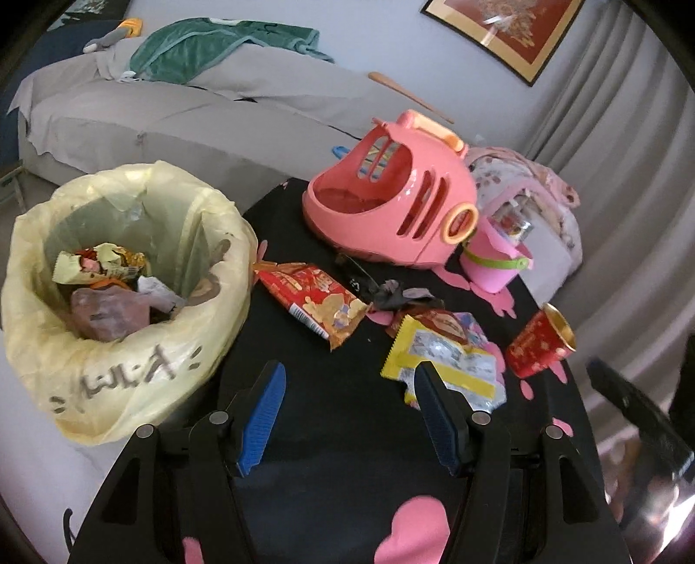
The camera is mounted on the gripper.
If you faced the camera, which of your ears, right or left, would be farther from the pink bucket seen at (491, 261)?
right

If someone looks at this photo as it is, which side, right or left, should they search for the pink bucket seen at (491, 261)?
right

